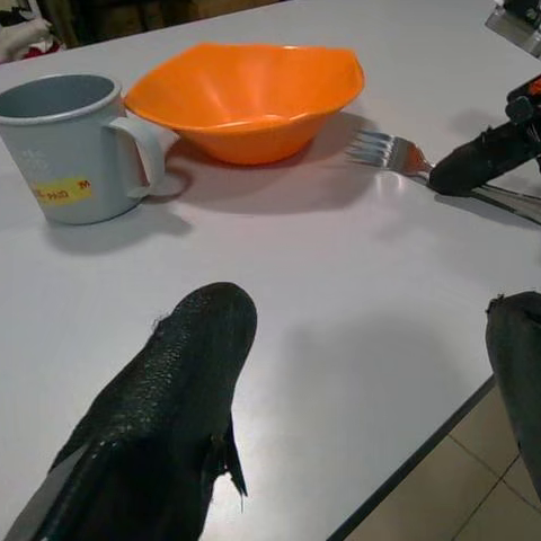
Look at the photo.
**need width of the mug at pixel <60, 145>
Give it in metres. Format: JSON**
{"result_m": 0.071}

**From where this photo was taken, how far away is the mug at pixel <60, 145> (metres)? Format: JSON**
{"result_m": 0.263}

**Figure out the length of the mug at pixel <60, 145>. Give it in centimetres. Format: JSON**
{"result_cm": 10.4}

